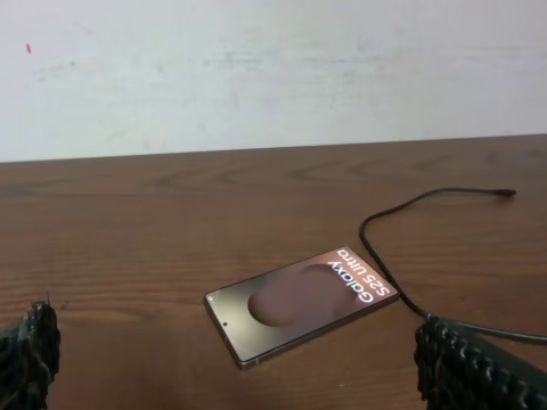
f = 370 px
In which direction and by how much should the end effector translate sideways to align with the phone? Right by 0.042m
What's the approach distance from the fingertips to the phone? 0.177m
